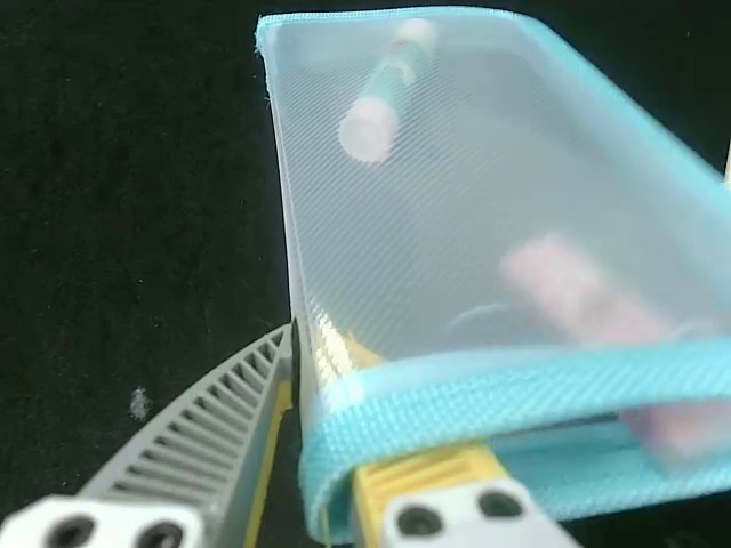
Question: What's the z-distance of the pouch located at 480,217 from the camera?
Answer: From where the picture was taken, the pouch located at 480,217 is about 204 millimeters away.

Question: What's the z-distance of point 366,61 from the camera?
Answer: From where the picture was taken, point 366,61 is about 236 millimeters away.

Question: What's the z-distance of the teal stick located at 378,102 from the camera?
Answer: From where the picture was taken, the teal stick located at 378,102 is about 227 millimeters away.

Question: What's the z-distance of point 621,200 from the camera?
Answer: From where the picture was taken, point 621,200 is about 203 millimeters away.

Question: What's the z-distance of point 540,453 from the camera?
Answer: From where the picture was taken, point 540,453 is about 117 millimeters away.

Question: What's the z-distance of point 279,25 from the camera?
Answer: From where the picture was taken, point 279,25 is about 250 millimeters away.

